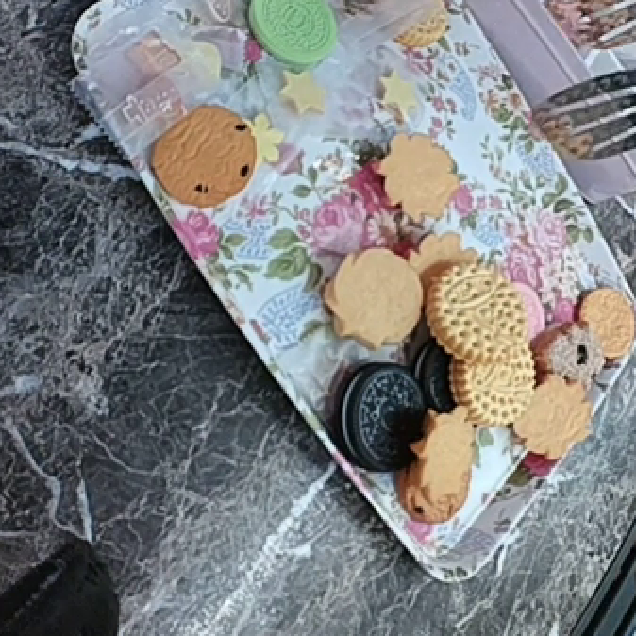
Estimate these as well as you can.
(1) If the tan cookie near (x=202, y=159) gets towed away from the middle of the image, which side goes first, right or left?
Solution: Left
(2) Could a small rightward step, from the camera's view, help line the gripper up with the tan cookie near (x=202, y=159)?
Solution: No
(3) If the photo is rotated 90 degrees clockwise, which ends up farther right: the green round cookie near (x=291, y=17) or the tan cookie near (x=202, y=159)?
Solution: The green round cookie
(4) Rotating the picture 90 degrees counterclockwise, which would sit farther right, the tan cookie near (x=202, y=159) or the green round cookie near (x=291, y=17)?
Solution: The tan cookie
